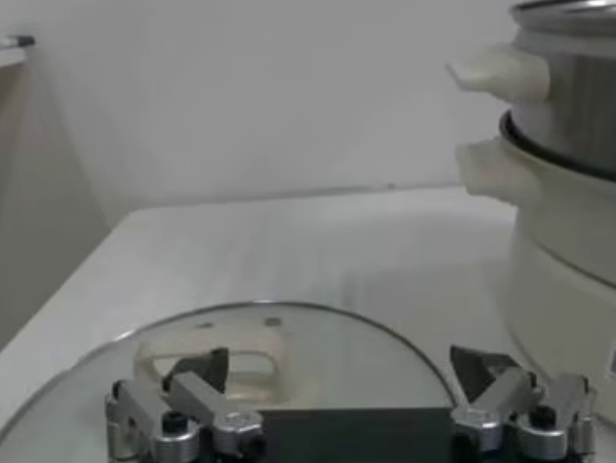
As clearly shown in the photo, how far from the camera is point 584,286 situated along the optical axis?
0.957ft

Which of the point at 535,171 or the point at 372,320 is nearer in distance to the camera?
the point at 535,171

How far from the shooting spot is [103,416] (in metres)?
0.365

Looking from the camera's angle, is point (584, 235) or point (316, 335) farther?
point (316, 335)

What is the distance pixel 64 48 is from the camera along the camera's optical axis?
2.151ft

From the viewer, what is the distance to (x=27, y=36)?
651mm

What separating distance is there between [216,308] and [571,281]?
283mm

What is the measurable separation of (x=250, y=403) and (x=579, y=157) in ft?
0.727

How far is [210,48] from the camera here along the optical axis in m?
0.647

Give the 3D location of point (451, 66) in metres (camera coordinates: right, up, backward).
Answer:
(0.084, 0.096, -0.326)

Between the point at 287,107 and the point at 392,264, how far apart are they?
0.255 m

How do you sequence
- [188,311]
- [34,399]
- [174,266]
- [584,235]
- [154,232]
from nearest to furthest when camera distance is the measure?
[584,235] < [34,399] < [188,311] < [174,266] < [154,232]

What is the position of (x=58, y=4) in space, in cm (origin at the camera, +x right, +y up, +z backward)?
(-28.8, 26.1, -63.7)

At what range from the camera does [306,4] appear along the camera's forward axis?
2.041ft

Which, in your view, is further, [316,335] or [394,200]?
[394,200]

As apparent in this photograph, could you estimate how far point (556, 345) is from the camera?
32.3 centimetres

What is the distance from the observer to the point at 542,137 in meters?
0.299

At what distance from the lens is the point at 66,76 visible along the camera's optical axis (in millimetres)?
669

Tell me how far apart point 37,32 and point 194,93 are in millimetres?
195

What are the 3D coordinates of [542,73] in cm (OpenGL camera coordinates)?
(11.9, 8.0, -28.1)

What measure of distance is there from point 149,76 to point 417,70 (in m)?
0.317

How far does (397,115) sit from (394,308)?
11.59 inches

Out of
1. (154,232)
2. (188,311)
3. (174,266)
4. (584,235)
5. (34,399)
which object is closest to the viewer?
(584,235)
